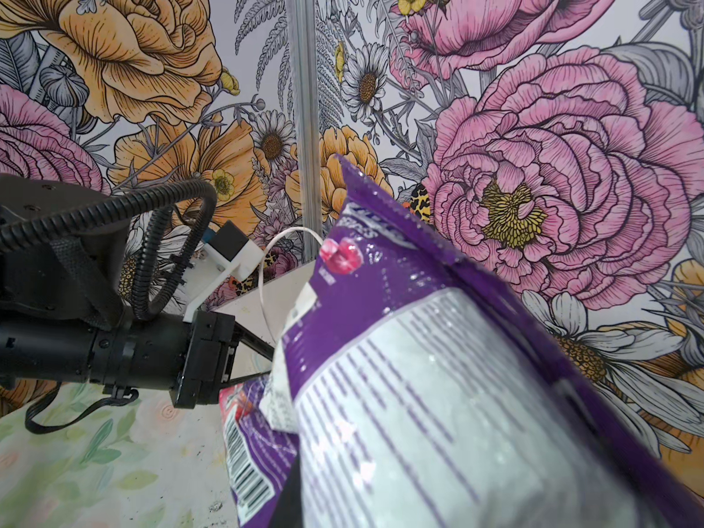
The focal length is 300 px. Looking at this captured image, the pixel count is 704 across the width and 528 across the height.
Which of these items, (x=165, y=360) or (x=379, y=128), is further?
(x=379, y=128)

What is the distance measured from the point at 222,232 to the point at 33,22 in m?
0.43

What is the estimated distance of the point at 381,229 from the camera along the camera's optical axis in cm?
8.6

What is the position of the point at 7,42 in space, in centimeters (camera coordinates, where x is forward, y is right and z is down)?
(37.8, -44.6, -26.9)

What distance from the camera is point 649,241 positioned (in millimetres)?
357

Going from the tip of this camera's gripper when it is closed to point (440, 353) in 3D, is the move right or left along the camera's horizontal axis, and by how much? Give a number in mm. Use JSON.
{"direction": "right", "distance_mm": 24}

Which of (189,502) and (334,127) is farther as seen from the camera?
(334,127)

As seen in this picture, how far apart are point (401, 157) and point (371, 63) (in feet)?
0.53

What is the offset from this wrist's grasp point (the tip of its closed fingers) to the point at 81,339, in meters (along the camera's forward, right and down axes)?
(0.094, -0.175, -0.009)

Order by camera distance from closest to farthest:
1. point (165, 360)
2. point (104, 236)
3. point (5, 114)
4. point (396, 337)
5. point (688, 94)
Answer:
point (396, 337) → point (104, 236) → point (165, 360) → point (688, 94) → point (5, 114)

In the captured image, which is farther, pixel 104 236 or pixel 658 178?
pixel 658 178

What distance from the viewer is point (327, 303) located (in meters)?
0.08

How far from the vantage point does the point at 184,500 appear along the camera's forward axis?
1.315 feet

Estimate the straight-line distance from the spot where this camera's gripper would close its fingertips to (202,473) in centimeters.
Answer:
47.4

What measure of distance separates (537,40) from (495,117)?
8.4 cm

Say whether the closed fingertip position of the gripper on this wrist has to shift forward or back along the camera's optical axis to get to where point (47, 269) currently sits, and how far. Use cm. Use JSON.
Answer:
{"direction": "forward", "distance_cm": 6.2}

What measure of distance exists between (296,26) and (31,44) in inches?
16.48

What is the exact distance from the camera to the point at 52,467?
0.42 m

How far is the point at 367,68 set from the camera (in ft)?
1.85

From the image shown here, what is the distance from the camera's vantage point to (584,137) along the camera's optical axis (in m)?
0.37

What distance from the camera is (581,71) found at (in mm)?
356

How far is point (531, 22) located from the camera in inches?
14.72

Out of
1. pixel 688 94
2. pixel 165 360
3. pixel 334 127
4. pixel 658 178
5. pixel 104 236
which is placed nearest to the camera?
pixel 104 236

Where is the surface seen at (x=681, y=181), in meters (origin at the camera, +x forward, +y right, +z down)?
(0.325, 0.336, -0.079)

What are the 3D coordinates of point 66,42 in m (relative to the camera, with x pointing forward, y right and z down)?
(0.413, -0.401, -0.290)

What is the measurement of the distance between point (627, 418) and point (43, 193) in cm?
67.9

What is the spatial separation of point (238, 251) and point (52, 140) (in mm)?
427
